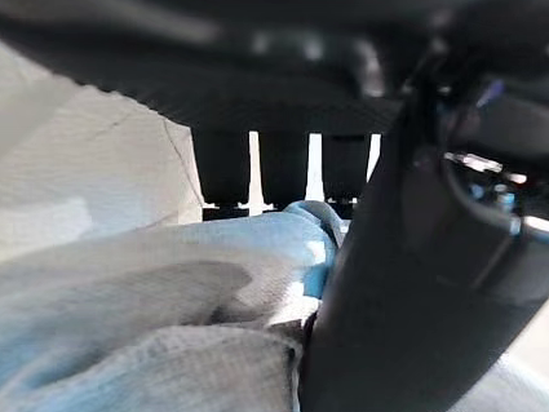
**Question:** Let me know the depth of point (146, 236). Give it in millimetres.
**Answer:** about 106 mm

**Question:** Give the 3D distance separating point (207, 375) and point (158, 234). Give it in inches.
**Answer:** about 1.5 in

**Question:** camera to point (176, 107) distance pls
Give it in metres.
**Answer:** about 0.075 m

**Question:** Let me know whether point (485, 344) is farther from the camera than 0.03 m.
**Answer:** yep

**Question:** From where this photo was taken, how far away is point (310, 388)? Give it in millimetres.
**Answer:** about 82 mm

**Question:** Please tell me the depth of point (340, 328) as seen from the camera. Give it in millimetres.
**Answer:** about 72 mm

